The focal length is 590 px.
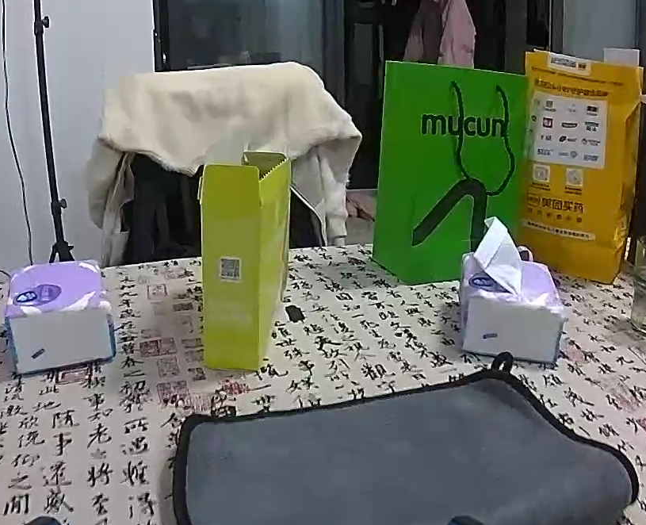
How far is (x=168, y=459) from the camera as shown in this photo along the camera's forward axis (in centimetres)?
39.3

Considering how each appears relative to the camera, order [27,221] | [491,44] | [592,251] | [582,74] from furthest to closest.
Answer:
1. [491,44]
2. [27,221]
3. [592,251]
4. [582,74]

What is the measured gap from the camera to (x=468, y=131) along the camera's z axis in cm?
69.4

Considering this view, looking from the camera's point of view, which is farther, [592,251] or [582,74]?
[592,251]

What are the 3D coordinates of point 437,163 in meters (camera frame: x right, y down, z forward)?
(0.138, -0.121, 0.699)

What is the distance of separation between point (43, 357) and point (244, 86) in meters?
1.085

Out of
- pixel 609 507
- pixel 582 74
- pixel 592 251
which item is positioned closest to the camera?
pixel 609 507

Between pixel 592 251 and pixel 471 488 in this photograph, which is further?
pixel 592 251

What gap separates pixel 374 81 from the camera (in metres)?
3.353

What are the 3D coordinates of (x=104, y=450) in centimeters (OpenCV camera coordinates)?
(-16.0, 13.5, 39.7)

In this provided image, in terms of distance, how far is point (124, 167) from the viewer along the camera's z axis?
135.5 centimetres

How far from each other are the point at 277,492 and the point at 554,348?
32.3 cm

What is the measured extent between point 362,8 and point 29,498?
3.213 meters

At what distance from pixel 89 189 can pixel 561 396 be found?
1.219 metres

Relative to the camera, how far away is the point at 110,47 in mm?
1757

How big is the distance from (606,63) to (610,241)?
0.795 feet

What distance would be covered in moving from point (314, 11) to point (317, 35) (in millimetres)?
96

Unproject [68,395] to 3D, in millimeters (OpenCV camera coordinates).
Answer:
(-219, 110, 467)

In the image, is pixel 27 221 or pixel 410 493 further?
pixel 27 221

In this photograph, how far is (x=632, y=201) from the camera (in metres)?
0.811

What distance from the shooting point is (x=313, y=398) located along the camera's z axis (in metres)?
0.478

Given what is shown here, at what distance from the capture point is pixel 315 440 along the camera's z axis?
408 mm

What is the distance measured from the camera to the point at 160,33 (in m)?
1.912
